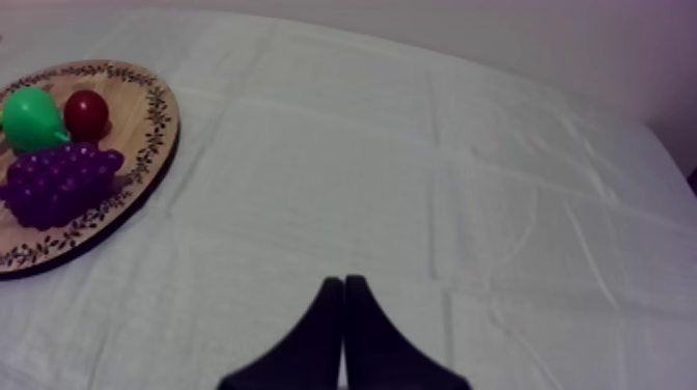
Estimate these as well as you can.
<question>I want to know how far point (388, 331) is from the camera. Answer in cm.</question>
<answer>The depth is 8.2 cm.</answer>
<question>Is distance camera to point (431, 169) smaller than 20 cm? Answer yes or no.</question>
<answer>No</answer>
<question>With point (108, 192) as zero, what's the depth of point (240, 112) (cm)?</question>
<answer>Roughly 12.3 cm farther from the camera.</answer>
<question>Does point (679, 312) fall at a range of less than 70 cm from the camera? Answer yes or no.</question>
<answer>Yes</answer>
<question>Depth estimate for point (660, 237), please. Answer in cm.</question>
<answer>About 44.9 cm from the camera.</answer>
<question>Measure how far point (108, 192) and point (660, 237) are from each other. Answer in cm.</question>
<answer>Just about 64.7 cm.</answer>
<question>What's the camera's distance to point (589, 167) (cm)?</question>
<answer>Roughly 50.6 cm from the viewpoint.</answer>
